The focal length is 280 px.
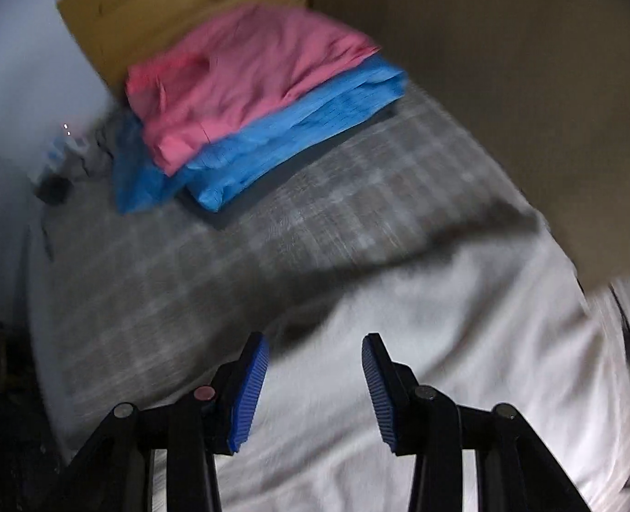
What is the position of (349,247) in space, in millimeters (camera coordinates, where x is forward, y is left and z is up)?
(163, -20, 5)

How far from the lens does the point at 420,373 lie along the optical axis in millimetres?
133

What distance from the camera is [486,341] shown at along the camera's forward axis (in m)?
0.133

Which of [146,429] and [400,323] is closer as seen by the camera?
[146,429]

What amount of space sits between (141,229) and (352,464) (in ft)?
0.715

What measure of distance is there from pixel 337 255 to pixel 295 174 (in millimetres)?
65

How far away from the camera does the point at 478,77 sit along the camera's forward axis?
0.204 meters

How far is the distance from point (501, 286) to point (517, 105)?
189 millimetres

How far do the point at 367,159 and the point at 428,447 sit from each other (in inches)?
6.78

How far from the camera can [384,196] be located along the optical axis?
0.171 m

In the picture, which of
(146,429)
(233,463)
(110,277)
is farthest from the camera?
(110,277)

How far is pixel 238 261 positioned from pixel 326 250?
2.14 inches

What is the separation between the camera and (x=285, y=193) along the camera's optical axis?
0.595 ft

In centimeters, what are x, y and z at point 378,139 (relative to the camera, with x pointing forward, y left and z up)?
(18.8, -4.6, 8.4)

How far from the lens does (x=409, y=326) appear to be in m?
0.143

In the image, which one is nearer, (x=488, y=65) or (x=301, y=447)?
(x=301, y=447)

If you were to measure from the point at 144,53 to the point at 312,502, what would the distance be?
1.799ft

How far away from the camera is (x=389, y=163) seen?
0.179 metres

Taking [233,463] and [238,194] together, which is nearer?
[233,463]

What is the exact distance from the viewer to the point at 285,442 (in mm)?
129

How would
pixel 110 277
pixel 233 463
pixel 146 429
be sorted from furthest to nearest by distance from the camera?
pixel 110 277 > pixel 233 463 > pixel 146 429

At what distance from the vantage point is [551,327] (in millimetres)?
127

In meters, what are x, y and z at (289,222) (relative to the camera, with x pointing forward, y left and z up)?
(0.174, 0.016, 0.021)
